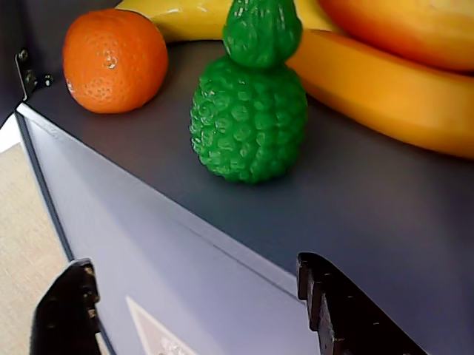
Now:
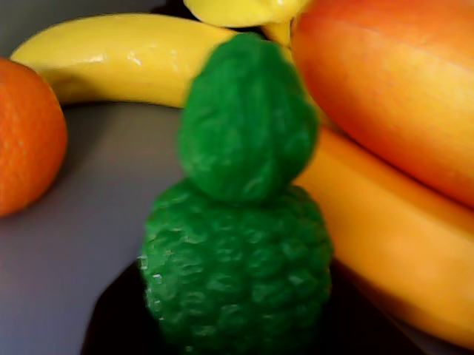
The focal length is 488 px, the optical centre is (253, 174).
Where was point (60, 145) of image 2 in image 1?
[163, 61]
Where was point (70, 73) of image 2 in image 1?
[158, 21]
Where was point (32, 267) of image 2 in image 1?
[157, 131]
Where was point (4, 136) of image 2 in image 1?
[134, 52]
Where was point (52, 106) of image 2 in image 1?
[157, 35]
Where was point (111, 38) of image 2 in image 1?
out of view
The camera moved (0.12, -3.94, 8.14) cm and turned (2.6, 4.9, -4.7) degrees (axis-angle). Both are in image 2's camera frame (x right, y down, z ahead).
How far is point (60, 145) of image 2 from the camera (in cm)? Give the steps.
In image 1: (163, 61)
Lens distortion: too large to triangulate
Estimated depth: about 14.7 cm
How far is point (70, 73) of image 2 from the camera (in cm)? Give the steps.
In image 1: (158, 21)
Lens distortion: too large to triangulate
Estimated depth: about 18.2 cm
